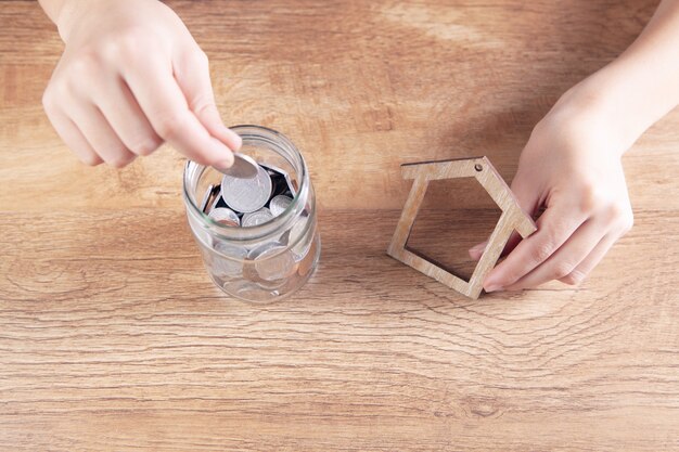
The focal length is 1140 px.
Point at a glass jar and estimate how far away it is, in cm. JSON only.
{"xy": [261, 243], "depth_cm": 62.4}
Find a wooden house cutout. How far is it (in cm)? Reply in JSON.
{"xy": [497, 235], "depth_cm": 63.7}
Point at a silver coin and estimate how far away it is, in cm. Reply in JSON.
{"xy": [246, 191], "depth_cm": 63.9}
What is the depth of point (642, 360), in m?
0.652
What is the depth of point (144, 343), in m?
0.650
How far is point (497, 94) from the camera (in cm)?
72.4
